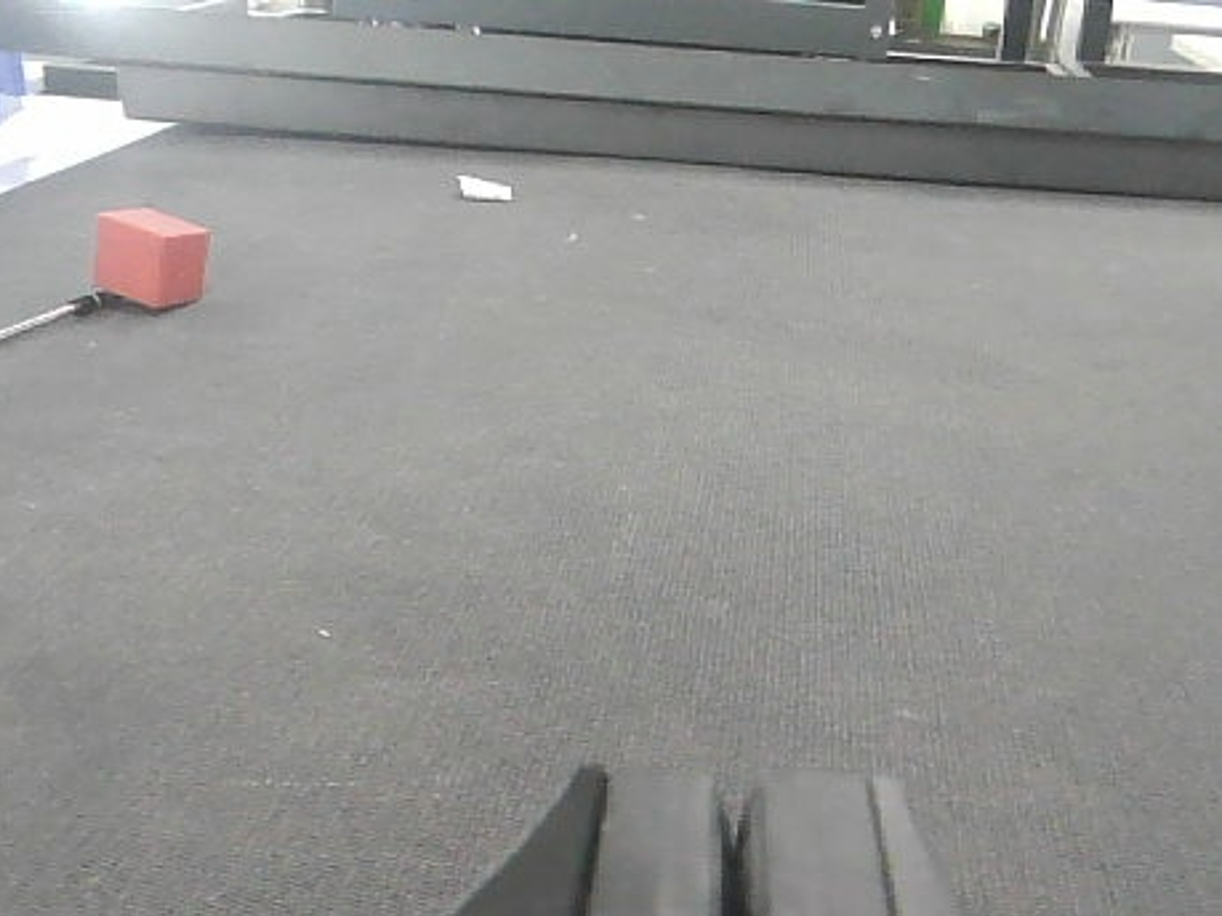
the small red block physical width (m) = 0.048
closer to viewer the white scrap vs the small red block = small red block
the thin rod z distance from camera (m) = 0.553
